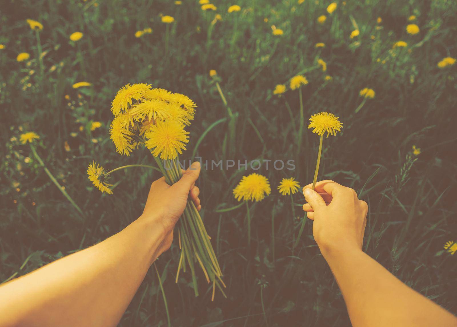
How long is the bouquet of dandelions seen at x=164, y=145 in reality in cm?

29.6 cm

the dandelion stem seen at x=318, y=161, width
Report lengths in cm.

0.3 cm

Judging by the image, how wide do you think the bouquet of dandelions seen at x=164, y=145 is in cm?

12.3 cm

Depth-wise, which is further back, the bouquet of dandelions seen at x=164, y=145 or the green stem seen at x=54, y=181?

The green stem

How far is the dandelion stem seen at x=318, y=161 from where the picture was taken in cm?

40.0 cm

